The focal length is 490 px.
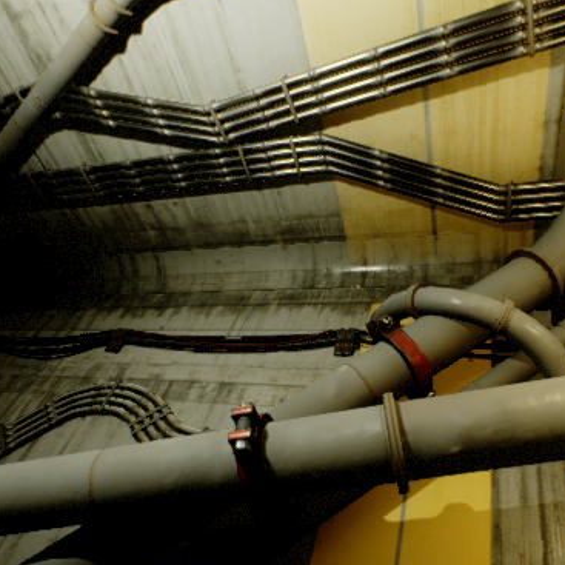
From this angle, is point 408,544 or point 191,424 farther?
point 191,424

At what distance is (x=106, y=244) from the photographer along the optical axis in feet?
24.2

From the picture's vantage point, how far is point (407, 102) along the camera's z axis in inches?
195

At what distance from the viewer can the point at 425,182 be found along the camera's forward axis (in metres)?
5.28

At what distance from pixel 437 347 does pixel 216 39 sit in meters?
3.59

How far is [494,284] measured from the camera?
432 cm

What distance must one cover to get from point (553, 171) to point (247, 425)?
401 centimetres

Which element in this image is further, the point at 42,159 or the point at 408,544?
the point at 42,159

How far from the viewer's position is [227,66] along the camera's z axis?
5289mm

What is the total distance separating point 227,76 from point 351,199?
178 cm

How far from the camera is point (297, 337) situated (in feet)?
17.9

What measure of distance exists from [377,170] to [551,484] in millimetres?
3457

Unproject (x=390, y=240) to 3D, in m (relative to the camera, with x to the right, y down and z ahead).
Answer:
(1.30, -0.45, 5.94)

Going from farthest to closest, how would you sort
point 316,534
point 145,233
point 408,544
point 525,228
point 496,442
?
point 145,233 > point 525,228 > point 316,534 > point 408,544 > point 496,442

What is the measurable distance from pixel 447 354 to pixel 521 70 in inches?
102

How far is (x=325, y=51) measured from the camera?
4.92 m

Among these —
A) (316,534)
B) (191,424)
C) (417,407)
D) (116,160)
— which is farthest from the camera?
(116,160)

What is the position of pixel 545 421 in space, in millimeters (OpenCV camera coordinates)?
(1520, 803, 2655)

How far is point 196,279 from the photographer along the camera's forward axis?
7.01m

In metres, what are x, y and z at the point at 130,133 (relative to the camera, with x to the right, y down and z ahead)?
(-1.72, -1.64, 6.10)

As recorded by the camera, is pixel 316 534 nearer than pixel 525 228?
Yes

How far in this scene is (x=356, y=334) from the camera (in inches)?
206

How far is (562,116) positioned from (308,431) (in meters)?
3.87
